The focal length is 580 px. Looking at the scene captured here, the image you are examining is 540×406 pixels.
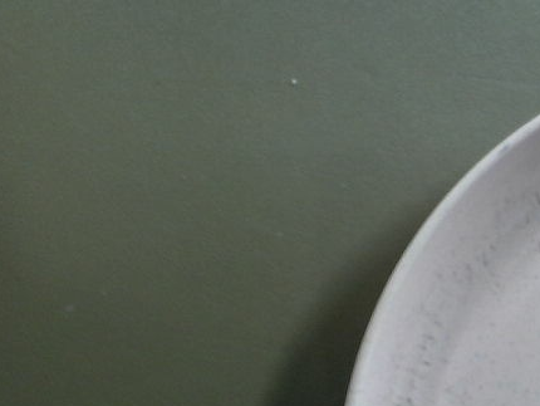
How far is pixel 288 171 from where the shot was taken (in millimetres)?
168

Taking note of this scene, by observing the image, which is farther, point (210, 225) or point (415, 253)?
point (210, 225)

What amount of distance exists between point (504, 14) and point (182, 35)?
0.316 ft

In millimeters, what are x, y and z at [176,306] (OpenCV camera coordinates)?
(-26, 29, 167)

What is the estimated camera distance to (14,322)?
166 millimetres

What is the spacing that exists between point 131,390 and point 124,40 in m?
0.098

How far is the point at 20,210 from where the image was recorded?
0.547ft

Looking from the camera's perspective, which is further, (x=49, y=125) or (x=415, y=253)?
(x=49, y=125)

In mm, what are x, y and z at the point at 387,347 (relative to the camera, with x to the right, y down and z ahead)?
(29, 36, 145)

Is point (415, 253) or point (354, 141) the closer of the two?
point (415, 253)

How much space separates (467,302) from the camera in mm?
153

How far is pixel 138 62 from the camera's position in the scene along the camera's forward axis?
16.8 cm

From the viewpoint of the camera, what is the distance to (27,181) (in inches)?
6.57

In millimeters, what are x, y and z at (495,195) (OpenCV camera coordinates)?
(58, -2, 147)

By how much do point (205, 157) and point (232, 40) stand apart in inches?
1.37

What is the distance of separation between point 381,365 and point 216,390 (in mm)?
49

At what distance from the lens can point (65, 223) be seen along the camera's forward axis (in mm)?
167

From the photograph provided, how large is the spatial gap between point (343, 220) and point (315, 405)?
0.053 metres

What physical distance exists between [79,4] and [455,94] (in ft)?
0.366

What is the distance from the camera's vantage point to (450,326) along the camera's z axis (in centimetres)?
15.2

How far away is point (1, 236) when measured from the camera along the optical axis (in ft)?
0.546
